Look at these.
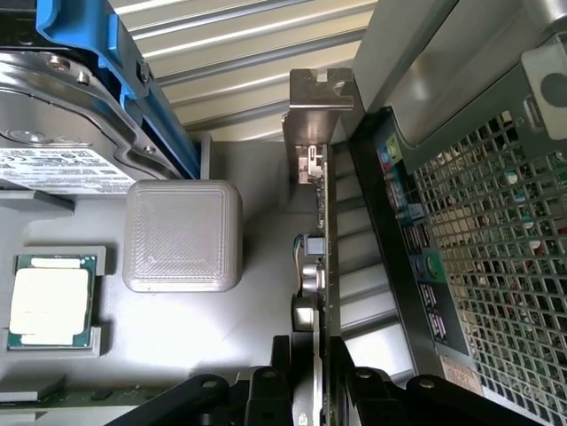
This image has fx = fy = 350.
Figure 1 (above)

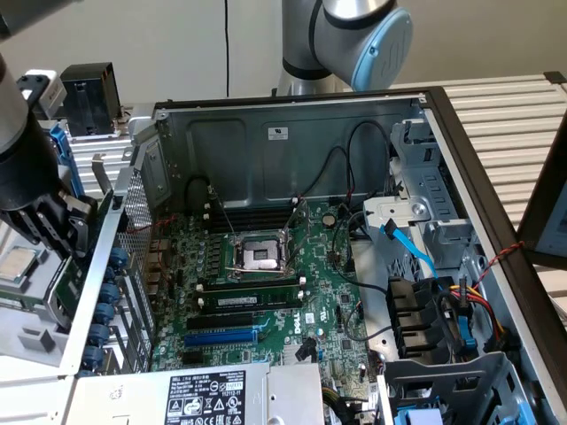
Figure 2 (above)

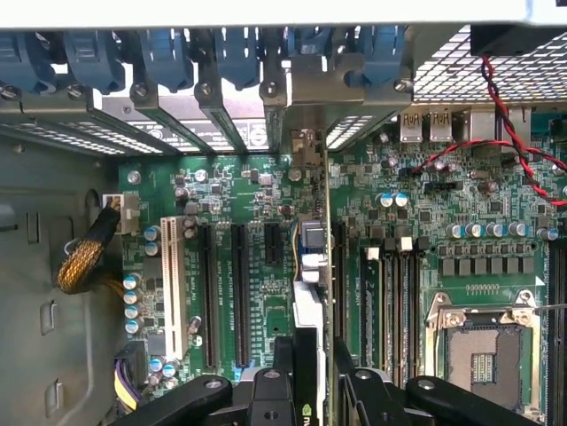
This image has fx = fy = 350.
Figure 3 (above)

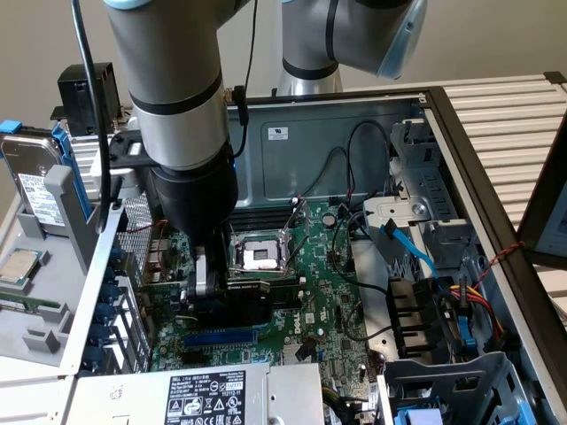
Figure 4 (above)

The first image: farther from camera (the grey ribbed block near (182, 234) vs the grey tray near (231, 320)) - The grey tray.
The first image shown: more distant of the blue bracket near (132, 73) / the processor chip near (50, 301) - The processor chip.
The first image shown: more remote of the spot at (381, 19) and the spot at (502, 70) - The spot at (381, 19).
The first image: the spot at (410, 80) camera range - 0.176 m.
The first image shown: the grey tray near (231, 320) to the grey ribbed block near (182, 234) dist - 0.149 m.
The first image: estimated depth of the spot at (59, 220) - 0.219 m.
